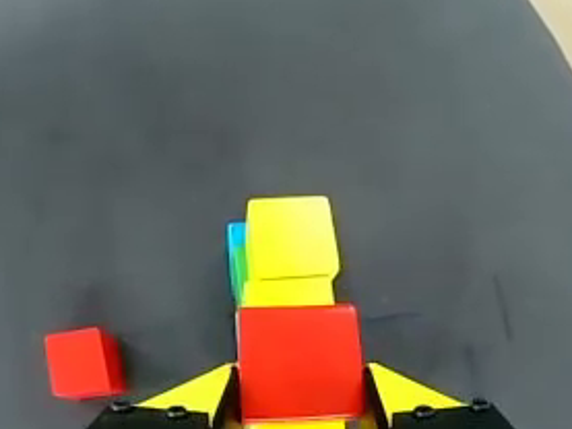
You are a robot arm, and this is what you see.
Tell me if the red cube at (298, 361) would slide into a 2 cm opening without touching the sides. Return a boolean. False
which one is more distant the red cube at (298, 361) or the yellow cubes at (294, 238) The yellow cubes
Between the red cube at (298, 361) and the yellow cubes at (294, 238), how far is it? ~53 mm
